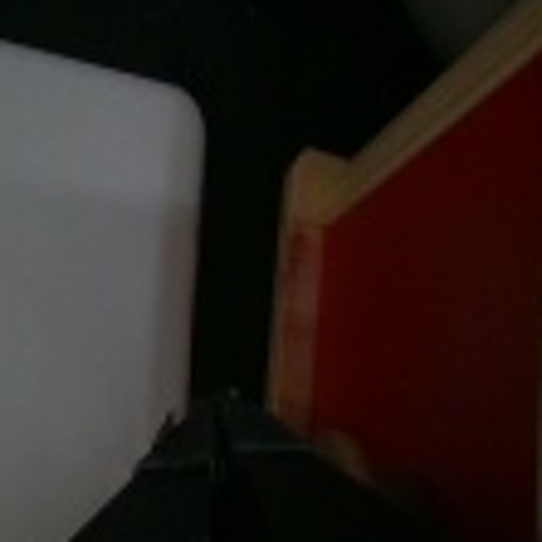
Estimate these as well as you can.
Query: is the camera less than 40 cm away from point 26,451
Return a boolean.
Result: True
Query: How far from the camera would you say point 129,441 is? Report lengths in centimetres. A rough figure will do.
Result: 18 cm
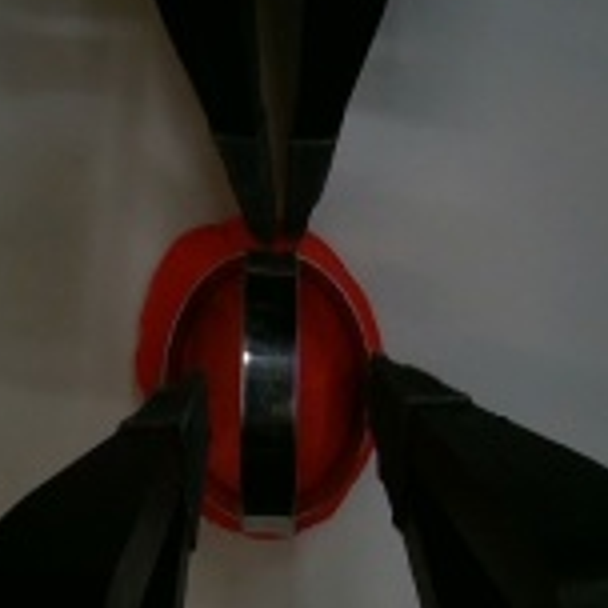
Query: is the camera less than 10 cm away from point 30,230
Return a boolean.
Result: False
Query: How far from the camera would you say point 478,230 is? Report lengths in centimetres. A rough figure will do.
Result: 21 cm
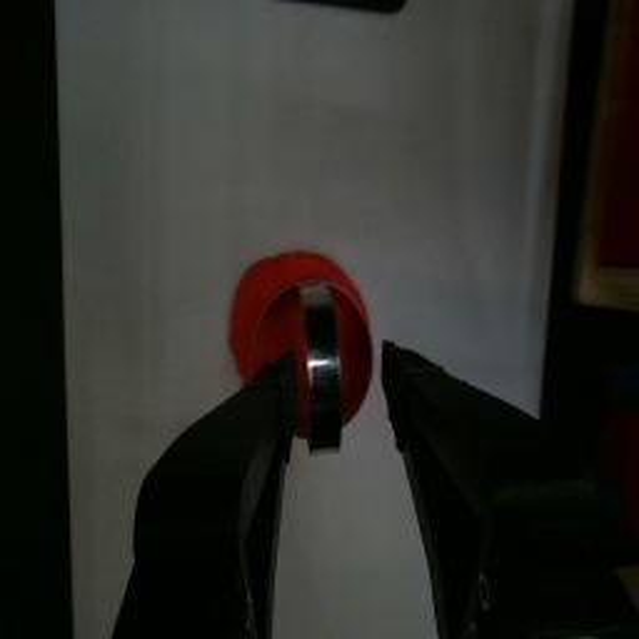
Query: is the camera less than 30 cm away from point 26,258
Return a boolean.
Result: True
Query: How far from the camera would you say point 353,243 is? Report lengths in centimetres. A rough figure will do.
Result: 25 cm
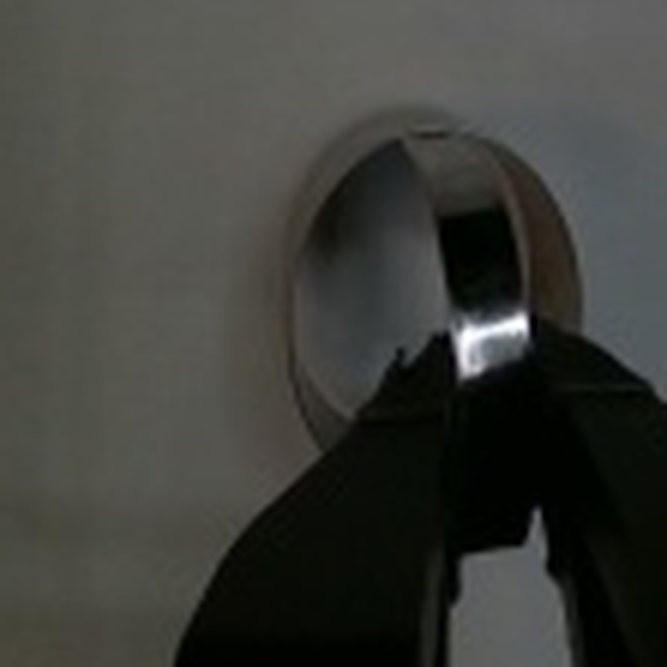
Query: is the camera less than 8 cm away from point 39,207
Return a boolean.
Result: False
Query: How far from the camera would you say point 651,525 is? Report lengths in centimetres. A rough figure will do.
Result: 9 cm
